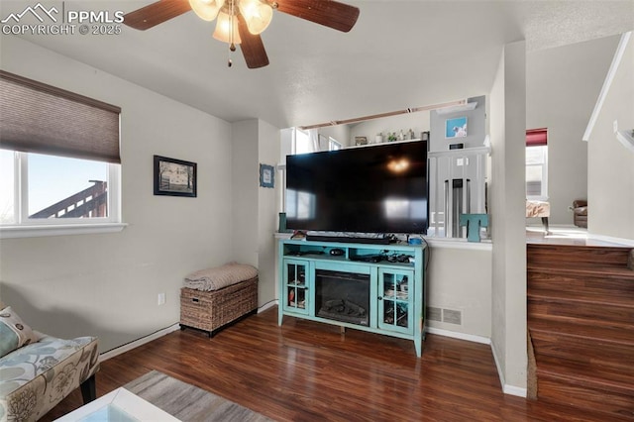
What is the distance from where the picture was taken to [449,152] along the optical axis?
2.60 m

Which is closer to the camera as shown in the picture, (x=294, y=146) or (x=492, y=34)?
(x=492, y=34)

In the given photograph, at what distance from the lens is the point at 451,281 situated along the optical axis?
8.60 feet

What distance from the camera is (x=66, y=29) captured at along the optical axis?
1.70 metres

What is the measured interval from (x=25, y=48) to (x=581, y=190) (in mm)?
7386

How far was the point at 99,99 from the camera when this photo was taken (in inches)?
85.7

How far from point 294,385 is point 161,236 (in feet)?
6.07

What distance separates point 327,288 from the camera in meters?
2.79

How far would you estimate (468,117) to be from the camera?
4.64m

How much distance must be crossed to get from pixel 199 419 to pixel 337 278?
1607 millimetres

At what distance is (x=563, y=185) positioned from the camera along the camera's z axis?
4.93 metres

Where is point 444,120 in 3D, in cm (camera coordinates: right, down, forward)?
(232, -165, 491)

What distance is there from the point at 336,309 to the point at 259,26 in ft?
7.97

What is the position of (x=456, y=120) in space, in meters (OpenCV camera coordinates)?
(2.46, -1.60, 4.76)

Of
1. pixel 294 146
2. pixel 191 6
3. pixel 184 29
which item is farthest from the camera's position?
pixel 294 146

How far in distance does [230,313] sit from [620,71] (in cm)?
463

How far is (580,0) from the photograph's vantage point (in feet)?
4.78

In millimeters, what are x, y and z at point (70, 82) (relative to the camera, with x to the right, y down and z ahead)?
(-1838, -958, 2014)

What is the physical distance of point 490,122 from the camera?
253cm

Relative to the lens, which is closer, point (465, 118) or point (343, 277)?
point (343, 277)

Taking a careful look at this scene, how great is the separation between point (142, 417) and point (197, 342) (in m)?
1.49

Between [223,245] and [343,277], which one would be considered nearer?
[343,277]

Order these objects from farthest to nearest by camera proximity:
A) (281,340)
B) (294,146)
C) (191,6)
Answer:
(294,146), (281,340), (191,6)
